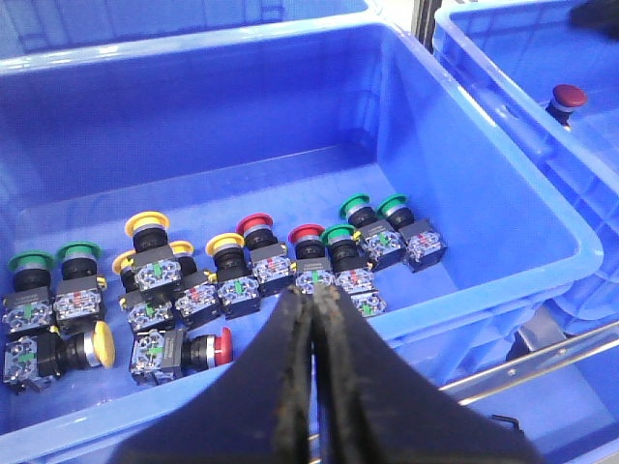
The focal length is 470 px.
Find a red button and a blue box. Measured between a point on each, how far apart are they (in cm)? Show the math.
Red button: at (568, 96), depth ≈ 56.4 cm
Blue box: at (35, 26), depth ≈ 66.5 cm
Gap in the image plane ≈ 69.8 cm
Depth gap = 66.5 - 56.4 = 10.1 cm
Total distance = √(gap in the image plane² + depth gap²) = √(69.8² + 10.1²) = 70.5 cm
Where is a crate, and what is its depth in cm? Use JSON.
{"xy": [508, 52], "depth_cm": 57.6}
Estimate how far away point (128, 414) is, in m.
0.226
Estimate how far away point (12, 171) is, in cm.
46.1
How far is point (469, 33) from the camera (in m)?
0.532
